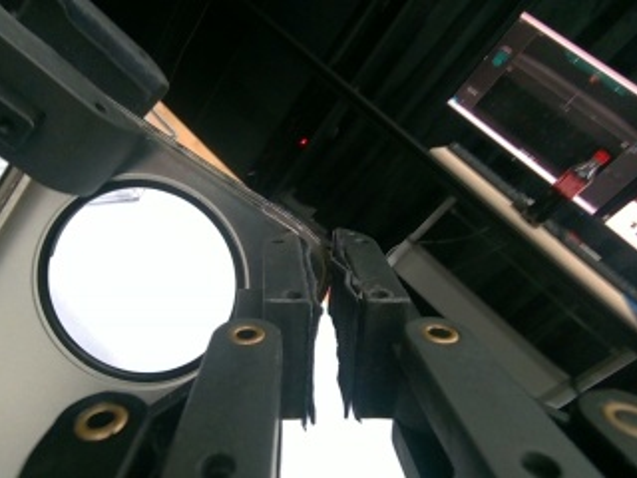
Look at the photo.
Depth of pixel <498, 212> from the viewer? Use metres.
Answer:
1.089
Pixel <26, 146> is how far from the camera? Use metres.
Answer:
0.080
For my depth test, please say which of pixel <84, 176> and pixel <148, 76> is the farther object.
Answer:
pixel <148, 76>
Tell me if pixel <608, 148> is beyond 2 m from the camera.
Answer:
No
